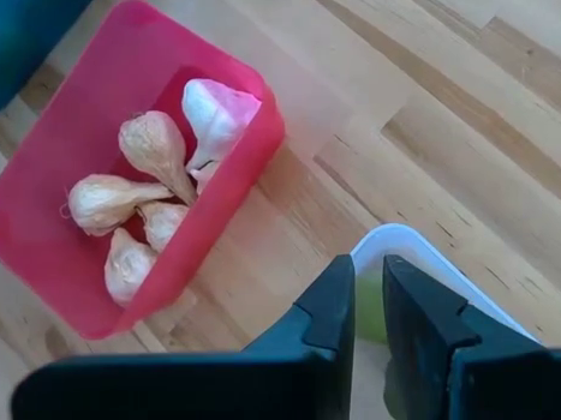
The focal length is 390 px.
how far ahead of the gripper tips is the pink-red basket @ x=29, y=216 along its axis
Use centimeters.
15.0

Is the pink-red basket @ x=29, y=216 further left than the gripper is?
Yes.

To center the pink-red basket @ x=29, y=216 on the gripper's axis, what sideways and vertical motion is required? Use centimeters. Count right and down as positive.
-22.5, 4.6

